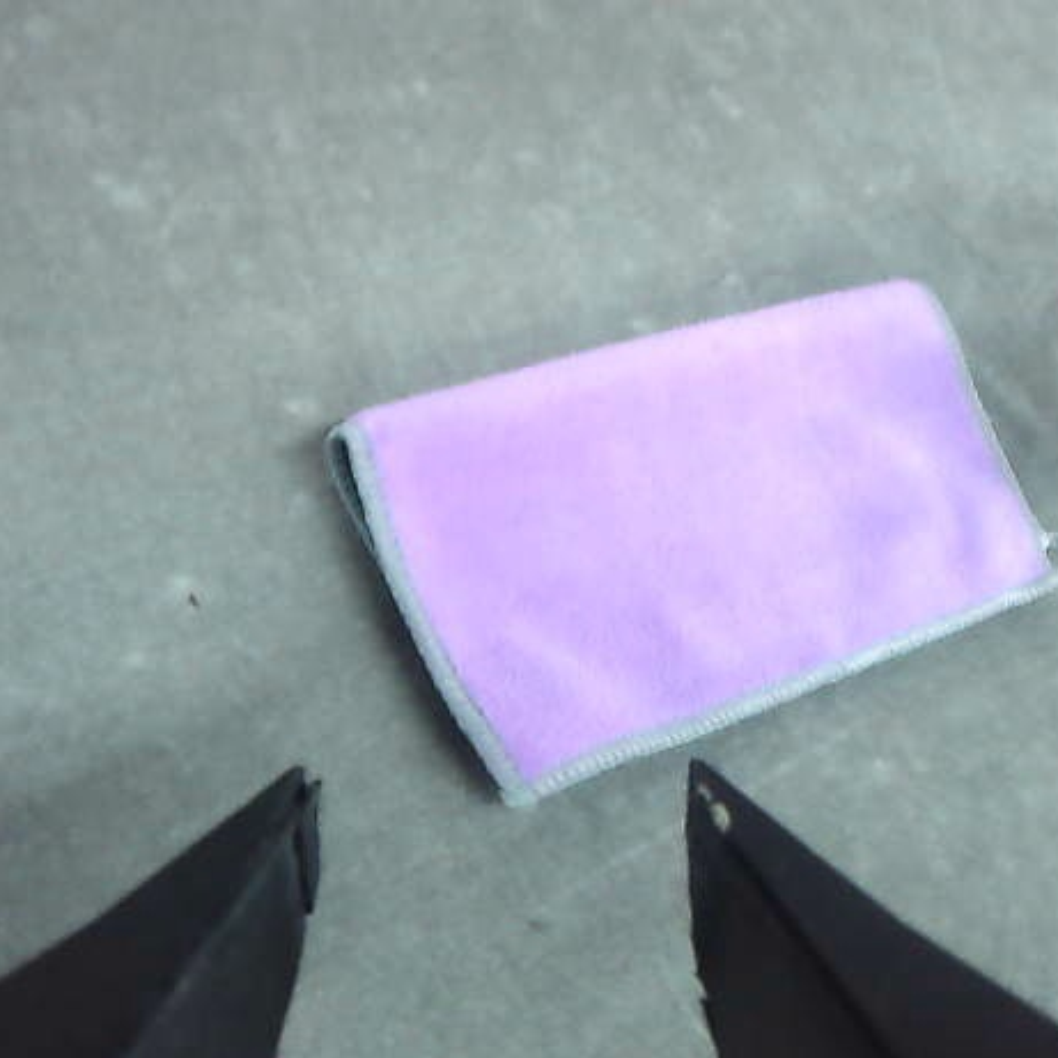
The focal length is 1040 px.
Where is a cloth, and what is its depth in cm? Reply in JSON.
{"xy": [639, 540], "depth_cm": 32.2}
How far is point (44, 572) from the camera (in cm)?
27.3
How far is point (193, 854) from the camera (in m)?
0.102
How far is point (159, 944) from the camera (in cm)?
8.6
